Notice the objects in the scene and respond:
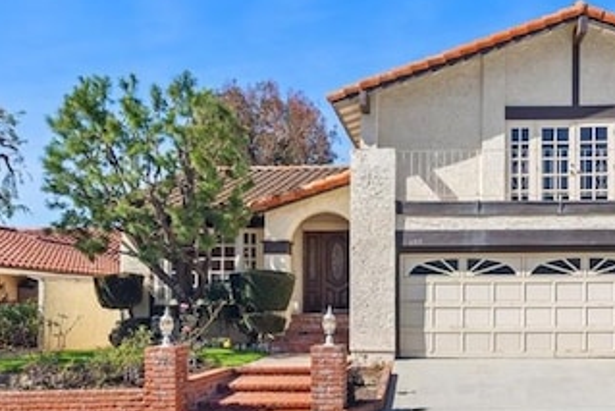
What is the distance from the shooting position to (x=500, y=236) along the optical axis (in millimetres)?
14974

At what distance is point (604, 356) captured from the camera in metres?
14.7

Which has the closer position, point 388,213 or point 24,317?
point 388,213

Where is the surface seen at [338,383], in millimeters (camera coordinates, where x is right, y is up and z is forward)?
(407, -2269, 10323)

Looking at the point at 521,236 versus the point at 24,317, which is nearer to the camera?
the point at 521,236

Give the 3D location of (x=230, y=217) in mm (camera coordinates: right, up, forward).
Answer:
(-1507, -231, 16509)

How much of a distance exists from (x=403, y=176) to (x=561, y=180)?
10.7 feet

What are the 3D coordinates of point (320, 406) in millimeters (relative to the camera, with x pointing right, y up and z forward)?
(188, -2570, 10382)

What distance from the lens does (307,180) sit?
76.0 feet

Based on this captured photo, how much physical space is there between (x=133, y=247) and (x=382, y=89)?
626 centimetres

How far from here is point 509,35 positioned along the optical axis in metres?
15.6

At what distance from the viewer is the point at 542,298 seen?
1495 cm

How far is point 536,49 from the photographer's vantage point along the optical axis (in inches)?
635

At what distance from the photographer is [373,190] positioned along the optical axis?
1535 centimetres

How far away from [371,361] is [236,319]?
3774 millimetres

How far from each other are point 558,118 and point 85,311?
1386 cm

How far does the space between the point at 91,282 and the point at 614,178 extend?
1478cm

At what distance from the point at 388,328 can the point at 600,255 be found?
4.32 meters

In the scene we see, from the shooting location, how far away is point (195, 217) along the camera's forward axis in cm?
1640

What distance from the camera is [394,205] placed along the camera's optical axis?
15.3 meters

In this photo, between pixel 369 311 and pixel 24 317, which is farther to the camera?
pixel 24 317
